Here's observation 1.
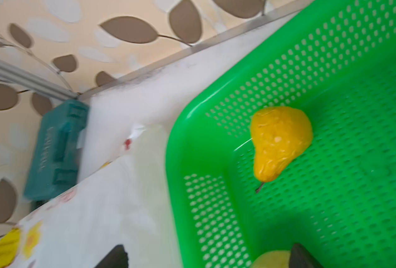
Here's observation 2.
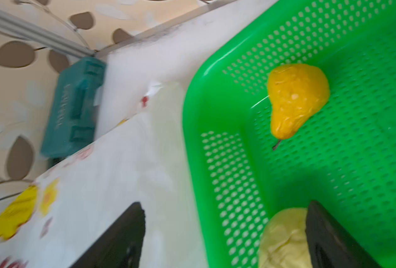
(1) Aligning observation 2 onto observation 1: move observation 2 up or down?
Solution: down
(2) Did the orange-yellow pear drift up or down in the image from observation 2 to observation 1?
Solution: down
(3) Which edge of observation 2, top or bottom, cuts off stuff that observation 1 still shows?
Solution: top
